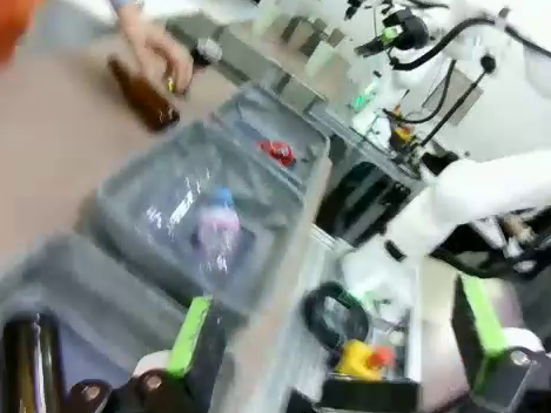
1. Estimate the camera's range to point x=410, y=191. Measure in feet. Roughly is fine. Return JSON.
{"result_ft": 6}
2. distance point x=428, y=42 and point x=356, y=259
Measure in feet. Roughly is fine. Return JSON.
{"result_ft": 2}
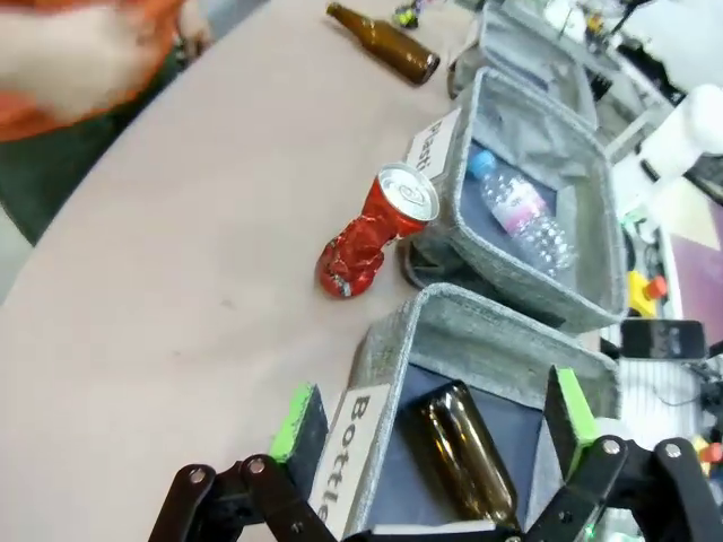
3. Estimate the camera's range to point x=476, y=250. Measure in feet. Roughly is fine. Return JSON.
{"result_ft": 1}
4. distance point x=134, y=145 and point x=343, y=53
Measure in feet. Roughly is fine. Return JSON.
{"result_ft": 1}
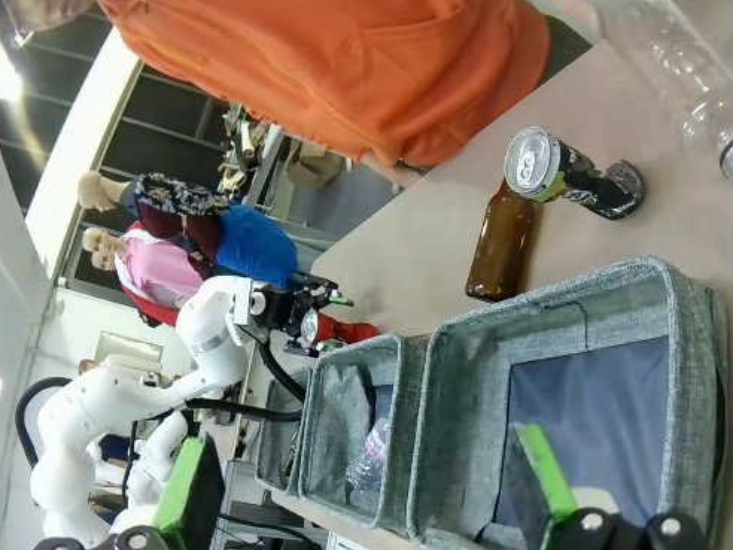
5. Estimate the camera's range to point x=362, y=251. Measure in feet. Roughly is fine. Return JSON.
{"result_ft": 3}
